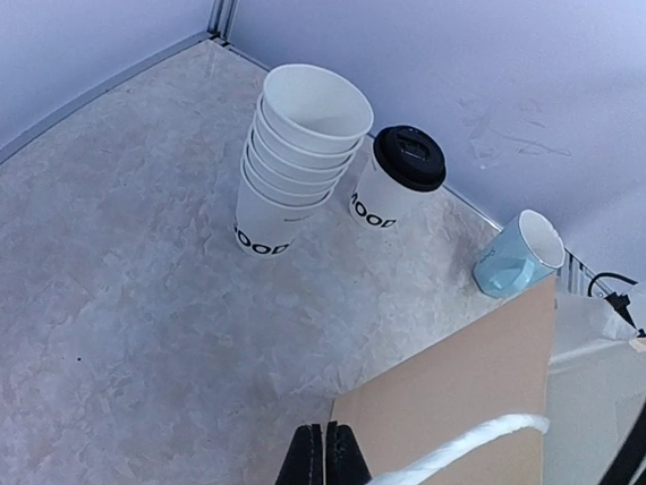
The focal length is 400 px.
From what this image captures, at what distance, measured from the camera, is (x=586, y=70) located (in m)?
0.448

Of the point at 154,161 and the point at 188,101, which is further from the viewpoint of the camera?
the point at 188,101

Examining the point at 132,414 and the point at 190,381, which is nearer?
the point at 132,414

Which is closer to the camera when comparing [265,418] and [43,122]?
[265,418]

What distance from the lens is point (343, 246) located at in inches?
18.59

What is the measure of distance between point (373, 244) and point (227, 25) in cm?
50.4

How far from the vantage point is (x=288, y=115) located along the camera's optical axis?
32.5 cm

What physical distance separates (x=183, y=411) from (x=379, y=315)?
231mm

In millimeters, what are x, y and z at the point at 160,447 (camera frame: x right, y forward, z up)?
(-137, 290, -174)

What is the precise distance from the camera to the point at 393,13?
20.82 inches

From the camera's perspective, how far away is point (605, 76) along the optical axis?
0.436m

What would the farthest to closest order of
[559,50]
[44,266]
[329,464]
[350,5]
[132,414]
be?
[350,5] > [559,50] > [44,266] > [132,414] > [329,464]

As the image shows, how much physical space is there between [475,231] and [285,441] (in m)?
0.408

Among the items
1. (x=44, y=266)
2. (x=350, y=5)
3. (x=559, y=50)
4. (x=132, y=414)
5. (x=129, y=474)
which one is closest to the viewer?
(x=129, y=474)

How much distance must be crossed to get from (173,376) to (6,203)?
0.270 meters

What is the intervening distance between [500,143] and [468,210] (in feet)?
0.413

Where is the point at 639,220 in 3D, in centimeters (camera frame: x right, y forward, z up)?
(54.5, 53.8, 3.8)

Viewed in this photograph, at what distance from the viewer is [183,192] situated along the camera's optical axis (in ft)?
1.423

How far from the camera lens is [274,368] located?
365 mm

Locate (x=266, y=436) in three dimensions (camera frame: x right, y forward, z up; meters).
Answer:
(-0.050, 0.328, -0.174)

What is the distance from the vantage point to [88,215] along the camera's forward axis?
37.6 centimetres

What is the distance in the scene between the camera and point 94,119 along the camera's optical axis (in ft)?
1.452

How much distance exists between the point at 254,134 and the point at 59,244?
23.5 centimetres
